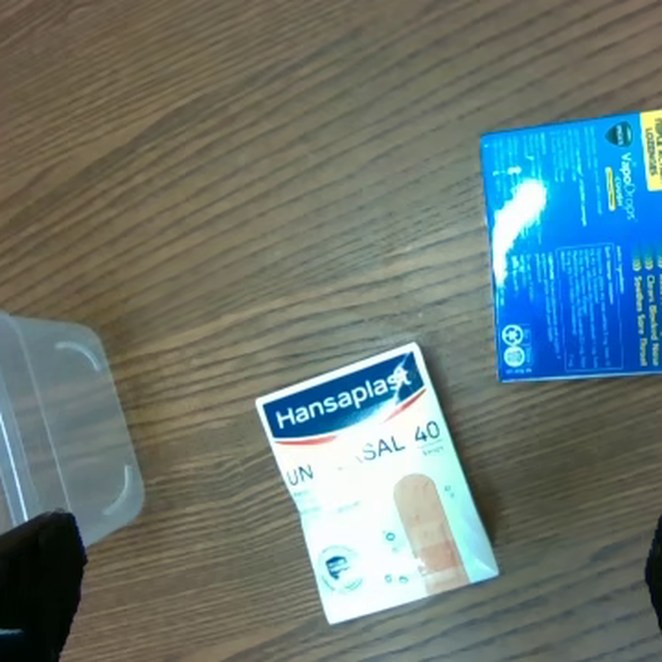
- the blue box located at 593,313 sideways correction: right 10.0 cm
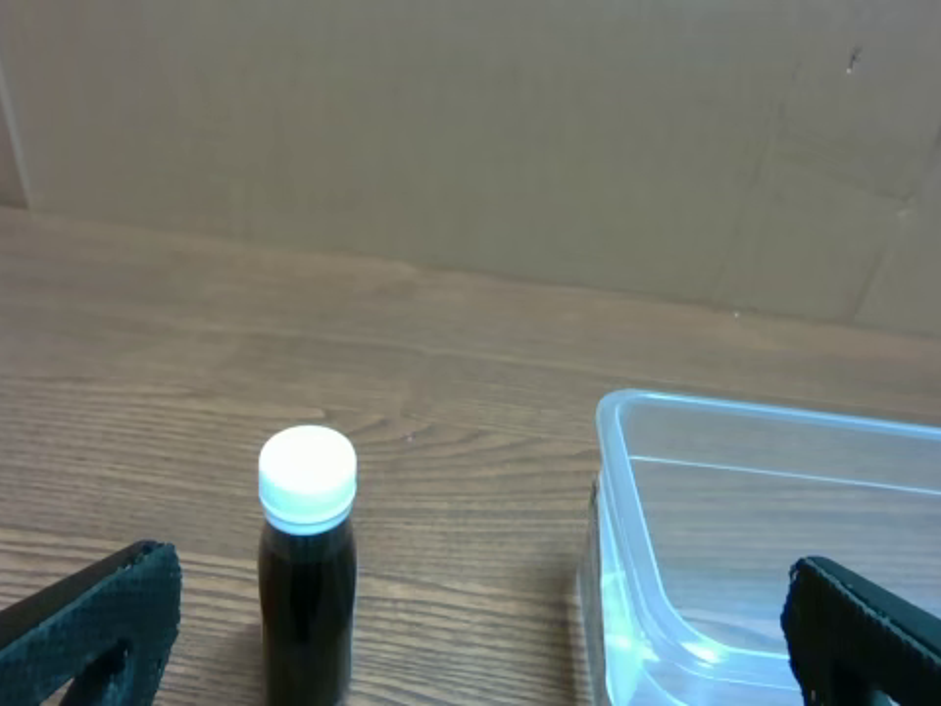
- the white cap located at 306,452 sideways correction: left 5.3 cm
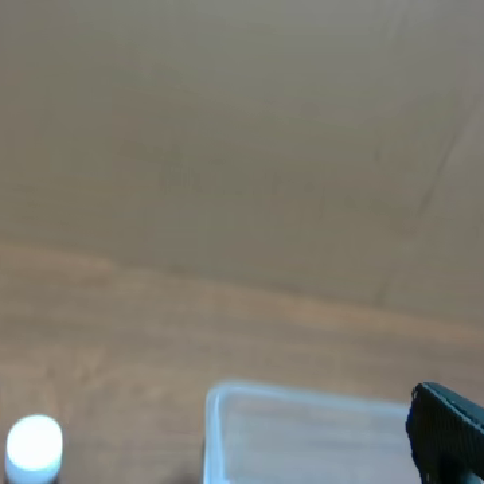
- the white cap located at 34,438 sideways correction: left 9.1 cm
